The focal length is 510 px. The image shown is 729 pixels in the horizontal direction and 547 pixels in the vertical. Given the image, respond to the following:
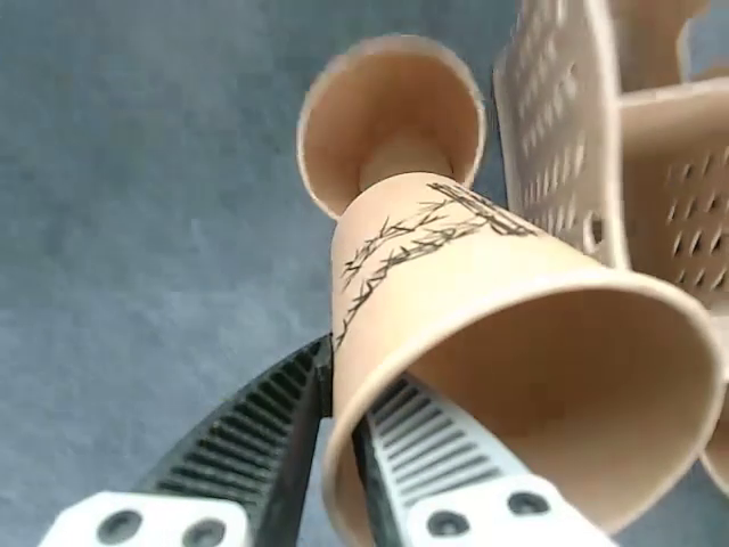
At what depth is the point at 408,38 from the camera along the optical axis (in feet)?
0.923

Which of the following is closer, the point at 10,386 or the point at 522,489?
the point at 522,489

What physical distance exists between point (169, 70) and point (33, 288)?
156 mm

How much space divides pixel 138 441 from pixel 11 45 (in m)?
0.251

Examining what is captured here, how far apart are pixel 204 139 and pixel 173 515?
26.0cm

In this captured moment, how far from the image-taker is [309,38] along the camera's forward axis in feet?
0.945

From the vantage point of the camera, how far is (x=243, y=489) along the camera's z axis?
0.085 m

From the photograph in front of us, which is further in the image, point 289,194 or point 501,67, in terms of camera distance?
point 289,194

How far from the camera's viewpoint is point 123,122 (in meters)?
0.304

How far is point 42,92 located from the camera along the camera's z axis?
309 millimetres

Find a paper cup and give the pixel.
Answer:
(478, 309)

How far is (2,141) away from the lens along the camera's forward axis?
314 millimetres

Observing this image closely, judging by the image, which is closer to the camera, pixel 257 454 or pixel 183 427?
pixel 257 454

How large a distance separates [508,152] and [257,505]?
0.758 ft

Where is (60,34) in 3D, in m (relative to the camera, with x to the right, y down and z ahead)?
(-0.180, -0.142, 0.305)

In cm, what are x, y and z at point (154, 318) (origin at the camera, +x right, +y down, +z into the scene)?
(-12.3, 2.6, 30.4)

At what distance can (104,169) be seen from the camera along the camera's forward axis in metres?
0.306

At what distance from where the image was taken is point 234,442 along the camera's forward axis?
3.74 inches
